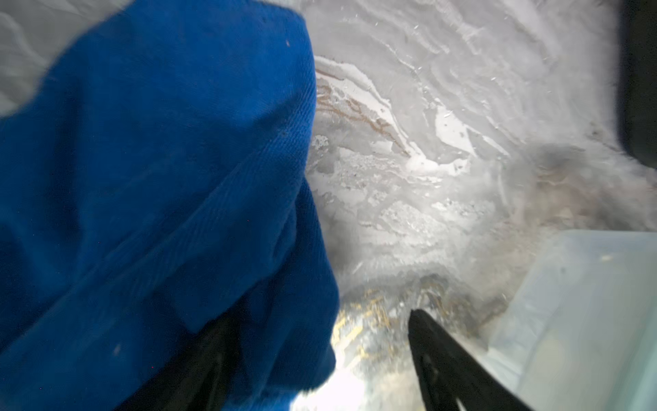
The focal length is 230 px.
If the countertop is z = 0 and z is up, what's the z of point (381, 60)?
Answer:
0.0 centimetres
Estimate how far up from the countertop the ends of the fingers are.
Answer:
2.4 centimetres
